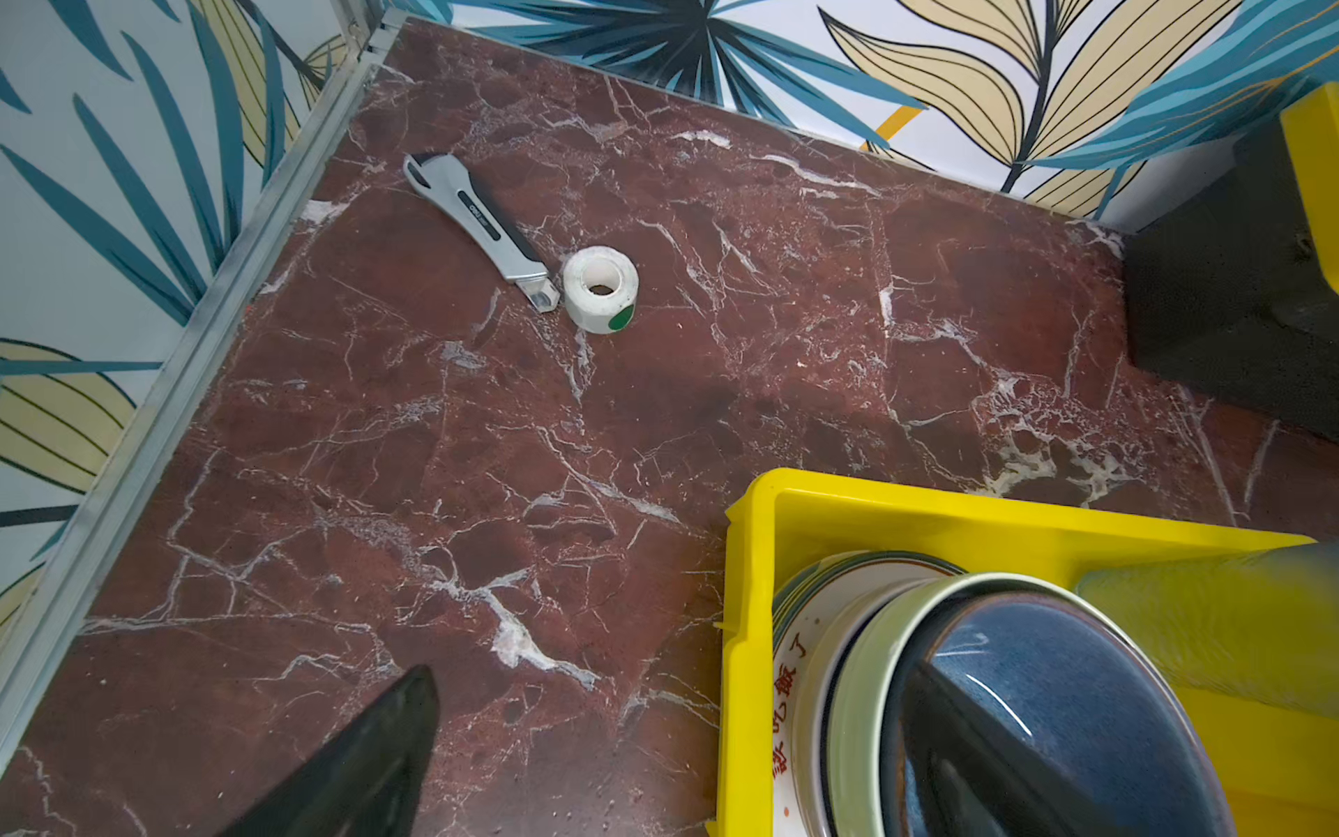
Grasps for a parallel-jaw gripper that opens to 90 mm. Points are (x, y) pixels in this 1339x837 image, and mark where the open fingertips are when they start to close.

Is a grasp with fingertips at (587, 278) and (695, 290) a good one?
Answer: No

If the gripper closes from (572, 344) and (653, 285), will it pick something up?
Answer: Yes

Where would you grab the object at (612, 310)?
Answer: [[552, 293], [649, 302]]

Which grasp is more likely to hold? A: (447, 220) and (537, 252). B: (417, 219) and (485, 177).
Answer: B

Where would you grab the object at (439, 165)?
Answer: [[461, 250], [513, 213]]

